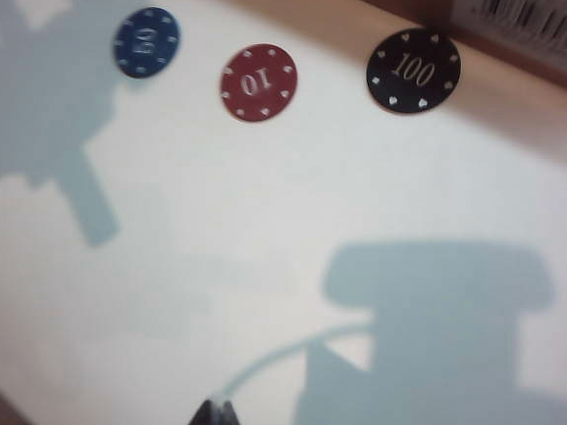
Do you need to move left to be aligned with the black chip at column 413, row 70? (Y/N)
N
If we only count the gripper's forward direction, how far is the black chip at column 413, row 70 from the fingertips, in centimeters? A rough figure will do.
14 cm
